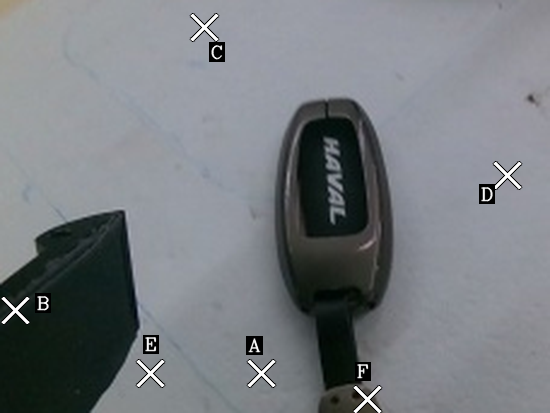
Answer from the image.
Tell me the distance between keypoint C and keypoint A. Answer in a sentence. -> It's about 17.5 centimeters.
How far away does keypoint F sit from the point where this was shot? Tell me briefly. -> Depth: 15.9 centimeters.
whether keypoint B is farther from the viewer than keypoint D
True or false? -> false
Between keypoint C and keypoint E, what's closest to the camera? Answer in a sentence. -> The nearer one is keypoint E.
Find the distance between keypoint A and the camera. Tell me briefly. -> About 18.0 centimeters.
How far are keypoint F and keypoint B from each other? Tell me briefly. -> 12.2 centimeters or so.
